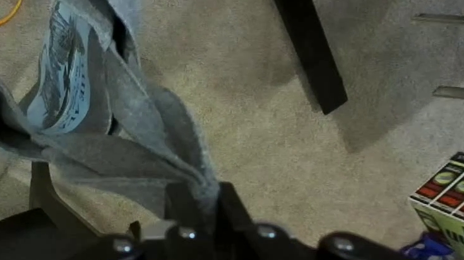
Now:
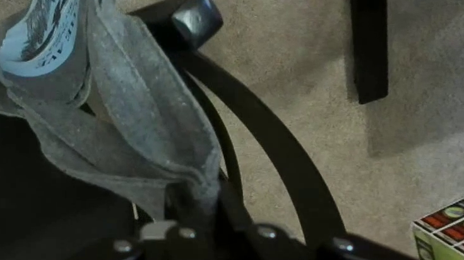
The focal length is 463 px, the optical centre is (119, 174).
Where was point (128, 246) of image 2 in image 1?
on the gripper
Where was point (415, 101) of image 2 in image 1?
[376, 92]
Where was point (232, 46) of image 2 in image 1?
[192, 100]
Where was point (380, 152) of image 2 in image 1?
[358, 146]
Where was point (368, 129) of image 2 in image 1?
[340, 130]
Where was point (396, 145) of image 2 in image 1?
[370, 135]
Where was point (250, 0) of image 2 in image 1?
[196, 56]
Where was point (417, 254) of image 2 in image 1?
[423, 224]
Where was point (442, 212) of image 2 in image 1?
[433, 180]
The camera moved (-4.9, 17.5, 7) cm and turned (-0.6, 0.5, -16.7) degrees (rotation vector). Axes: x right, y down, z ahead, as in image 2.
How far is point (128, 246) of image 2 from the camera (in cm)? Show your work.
Match in image 1: it moves with the camera, so can't triangulate
Depth ≈ 12.0 cm
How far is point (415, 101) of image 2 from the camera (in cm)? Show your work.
Match in image 1: (376, 92)
Lens distortion: small
With the camera's turn undone = (376, 92) rotated by (0.6, -0.5, 16.7) degrees = (384, 164)
Parallax in y = 164 − 101 = 63 px
Pixels from centre = 164 − 174 = -10 px
Depth = (focal length × move down − pixels from centre × move ahead) / parallax = (463 × 17.5 − (-10) × 7) / 63 = (8102.5 − (-70)) / 63 = 8172.5 / 63 = 129.7 cm
